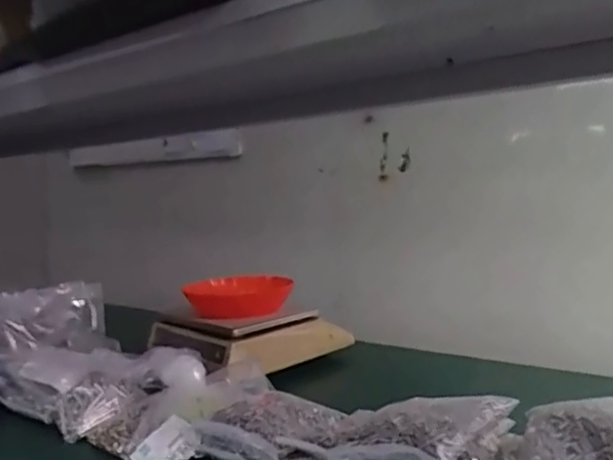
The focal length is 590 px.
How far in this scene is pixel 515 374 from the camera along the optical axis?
1.112m

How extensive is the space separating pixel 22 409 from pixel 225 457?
15.89 inches

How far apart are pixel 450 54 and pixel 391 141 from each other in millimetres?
1569

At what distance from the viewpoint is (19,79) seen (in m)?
0.693

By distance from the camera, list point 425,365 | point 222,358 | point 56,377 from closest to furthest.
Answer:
1. point 56,377
2. point 222,358
3. point 425,365

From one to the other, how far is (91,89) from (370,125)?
1588 millimetres

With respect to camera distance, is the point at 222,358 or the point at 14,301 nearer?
the point at 222,358

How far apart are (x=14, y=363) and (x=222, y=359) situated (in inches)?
13.24

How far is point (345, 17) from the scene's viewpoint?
0.415 meters

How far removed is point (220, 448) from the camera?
0.745m

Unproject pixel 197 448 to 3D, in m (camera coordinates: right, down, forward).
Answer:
(-0.142, 0.286, 0.765)

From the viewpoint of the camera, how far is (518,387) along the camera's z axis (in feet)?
3.614

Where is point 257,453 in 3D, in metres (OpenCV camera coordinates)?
(-0.059, 0.270, 0.707)

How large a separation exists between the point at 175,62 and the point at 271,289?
704mm

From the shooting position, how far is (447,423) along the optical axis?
0.598 meters

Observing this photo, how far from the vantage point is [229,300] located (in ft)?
3.622

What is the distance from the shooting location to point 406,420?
625mm

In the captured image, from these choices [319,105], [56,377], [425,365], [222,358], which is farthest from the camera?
[425,365]

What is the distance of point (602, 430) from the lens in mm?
545

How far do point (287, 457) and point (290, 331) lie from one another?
42.7 cm

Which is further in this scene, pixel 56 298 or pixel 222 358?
pixel 56 298

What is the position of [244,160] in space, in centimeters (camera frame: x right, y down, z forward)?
(-28.1, -31.6, 265.4)

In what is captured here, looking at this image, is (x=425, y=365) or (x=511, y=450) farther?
(x=425, y=365)
